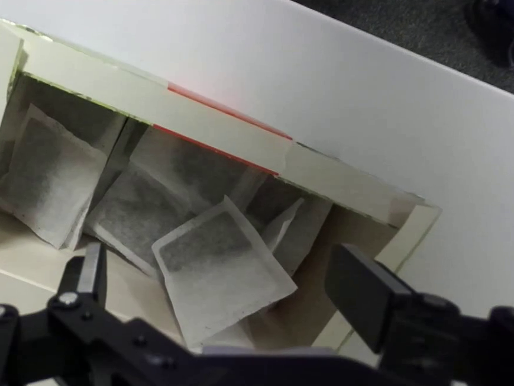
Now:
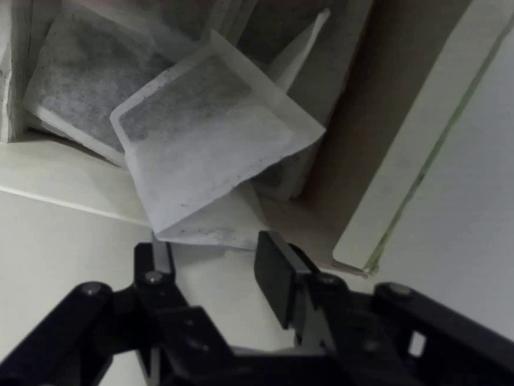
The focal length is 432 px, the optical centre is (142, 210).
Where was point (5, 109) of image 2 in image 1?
[77, 230]
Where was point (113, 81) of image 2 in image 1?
[157, 222]
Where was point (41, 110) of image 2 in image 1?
[99, 228]
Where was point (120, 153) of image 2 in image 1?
[153, 268]
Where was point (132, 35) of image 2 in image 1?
[176, 197]
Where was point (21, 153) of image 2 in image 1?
hidden
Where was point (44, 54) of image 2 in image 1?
[108, 192]
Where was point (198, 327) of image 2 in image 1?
on the gripper
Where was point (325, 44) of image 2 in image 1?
[303, 218]
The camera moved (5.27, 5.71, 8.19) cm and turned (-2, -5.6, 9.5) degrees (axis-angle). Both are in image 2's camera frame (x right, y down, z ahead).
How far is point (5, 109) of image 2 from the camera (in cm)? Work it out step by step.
Match in image 1: (77, 230)
Lens distortion: small
With the camera's turn undone = (77, 230) rotated by (2, 5.6, -9.5) degrees = (122, 222)
Parallax in x = 122 - 5 = 117 px
Pixels from centre = 122 - 142 = -20 px
Depth = (focal length × move right - pixels from centre × move ahead) / parallax = (432 × 5.27 - (-20) × 8.19) / 117 = (2276.64 - (-163.8)) / 117 = 2440.44 / 117 = 20.9 cm
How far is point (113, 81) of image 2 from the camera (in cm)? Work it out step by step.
Match in image 1: (157, 222)
Lens distortion: small
With the camera's turn undone = (157, 222) rotated by (2, 5.6, -9.5) degrees = (200, 201)
Parallax in y = 201 - 81 = 120 px
Pixels from centre = 201 - 210 = -9 px
Depth = (focal length × move down - pixels from centre × move ahead) / parallax = (432 × 5.71 - (-9) × 8.19) / 120 = (2466.72 - (-73.71)) / 120 = 2540.43 / 120 = 21.2 cm
